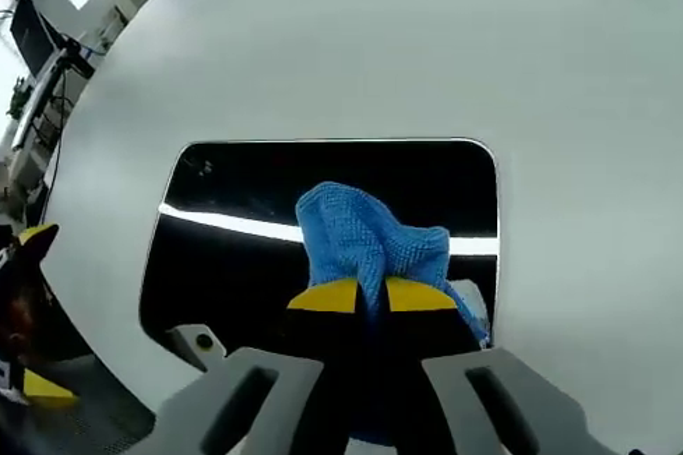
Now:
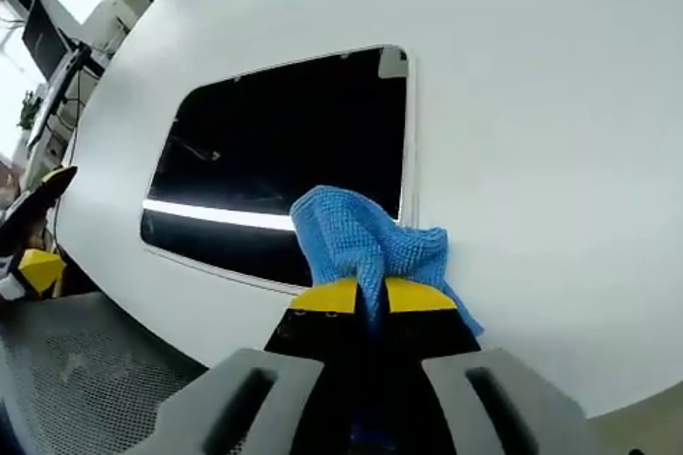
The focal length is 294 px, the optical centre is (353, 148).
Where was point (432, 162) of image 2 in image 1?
[509, 307]
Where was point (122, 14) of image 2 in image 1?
[120, 3]
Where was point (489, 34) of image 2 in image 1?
[573, 131]
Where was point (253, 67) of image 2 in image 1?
[270, 128]
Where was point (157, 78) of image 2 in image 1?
[146, 107]
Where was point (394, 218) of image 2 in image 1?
hidden
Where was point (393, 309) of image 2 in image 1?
on the gripper
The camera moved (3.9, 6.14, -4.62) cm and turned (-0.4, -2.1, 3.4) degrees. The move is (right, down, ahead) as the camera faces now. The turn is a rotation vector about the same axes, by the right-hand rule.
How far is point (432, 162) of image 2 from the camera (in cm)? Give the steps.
Same point in image 1: (509, 307)
Lens distortion: too large to triangulate
Depth ~ 15.2 cm
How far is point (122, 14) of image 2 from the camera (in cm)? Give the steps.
Same point in image 1: (120, 3)
Lens distortion: too large to triangulate
Depth ~ 302.0 cm
